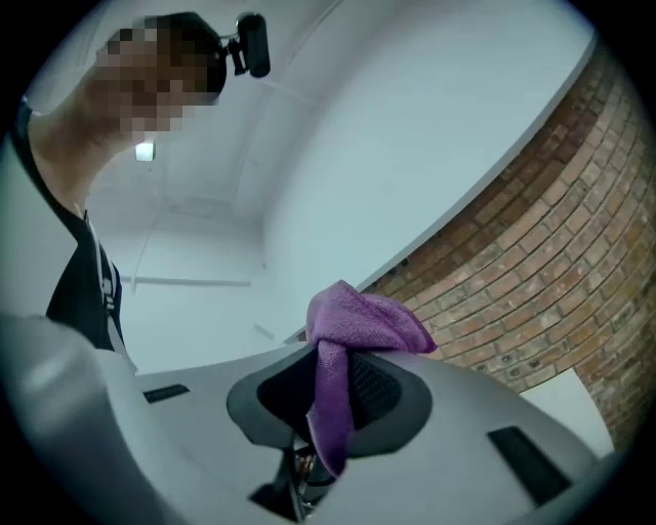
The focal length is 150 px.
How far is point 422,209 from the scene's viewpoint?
18.02 inches

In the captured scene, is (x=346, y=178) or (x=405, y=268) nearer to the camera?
(x=405, y=268)

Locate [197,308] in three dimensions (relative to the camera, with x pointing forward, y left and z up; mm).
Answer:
(1156, 1258, -405)

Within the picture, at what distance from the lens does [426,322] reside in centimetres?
55.4

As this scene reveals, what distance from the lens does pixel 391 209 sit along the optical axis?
0.56m

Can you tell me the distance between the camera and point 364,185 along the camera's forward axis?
0.66m

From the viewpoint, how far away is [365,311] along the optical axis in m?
0.10

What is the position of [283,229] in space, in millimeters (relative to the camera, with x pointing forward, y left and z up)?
(1386, 448, 333)

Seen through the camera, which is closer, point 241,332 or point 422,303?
point 422,303

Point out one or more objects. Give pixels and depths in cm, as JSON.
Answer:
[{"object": "cloth", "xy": [343, 337], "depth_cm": 8.8}]

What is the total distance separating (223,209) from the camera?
1782 millimetres

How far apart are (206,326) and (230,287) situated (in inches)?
18.21

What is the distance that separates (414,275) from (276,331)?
4.543 feet

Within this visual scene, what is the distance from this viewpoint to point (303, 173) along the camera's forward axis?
1149 mm

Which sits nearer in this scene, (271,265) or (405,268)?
(405,268)

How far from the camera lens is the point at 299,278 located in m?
1.09

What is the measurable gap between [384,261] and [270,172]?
5.747 feet

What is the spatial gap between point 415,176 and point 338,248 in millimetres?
468
